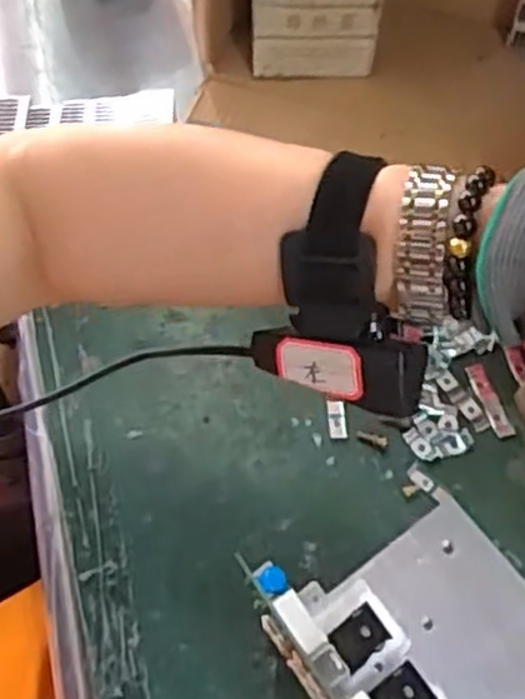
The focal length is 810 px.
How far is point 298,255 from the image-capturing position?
1.011ft

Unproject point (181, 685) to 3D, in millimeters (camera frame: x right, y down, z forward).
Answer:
(-43, 170, 449)

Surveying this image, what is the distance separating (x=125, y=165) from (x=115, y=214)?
0.02 m

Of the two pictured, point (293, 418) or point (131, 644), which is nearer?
point (131, 644)

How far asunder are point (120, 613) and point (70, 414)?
123mm

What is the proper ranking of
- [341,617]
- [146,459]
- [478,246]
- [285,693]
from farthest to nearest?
[146,459] > [285,693] > [341,617] > [478,246]

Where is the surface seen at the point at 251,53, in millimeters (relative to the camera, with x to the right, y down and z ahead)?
(-9, -257, 669)

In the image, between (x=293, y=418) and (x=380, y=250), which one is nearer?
(x=380, y=250)

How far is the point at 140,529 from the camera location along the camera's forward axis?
492 millimetres

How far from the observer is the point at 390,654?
1.074 ft

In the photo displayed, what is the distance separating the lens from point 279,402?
0.53m

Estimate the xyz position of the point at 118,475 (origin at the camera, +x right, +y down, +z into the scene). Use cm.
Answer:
(-8.9, 7.4, 50.5)

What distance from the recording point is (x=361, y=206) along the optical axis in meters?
0.30

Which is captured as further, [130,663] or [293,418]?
[293,418]

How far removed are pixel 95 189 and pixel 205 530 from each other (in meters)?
0.24

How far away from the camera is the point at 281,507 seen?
502 millimetres

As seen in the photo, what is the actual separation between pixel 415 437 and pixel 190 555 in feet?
0.50

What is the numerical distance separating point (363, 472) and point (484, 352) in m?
0.12

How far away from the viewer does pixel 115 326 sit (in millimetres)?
557

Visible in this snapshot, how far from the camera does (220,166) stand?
31.3 cm

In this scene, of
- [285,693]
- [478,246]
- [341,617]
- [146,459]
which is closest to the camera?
[478,246]

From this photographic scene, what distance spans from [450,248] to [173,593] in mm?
278

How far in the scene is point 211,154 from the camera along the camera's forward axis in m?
0.32
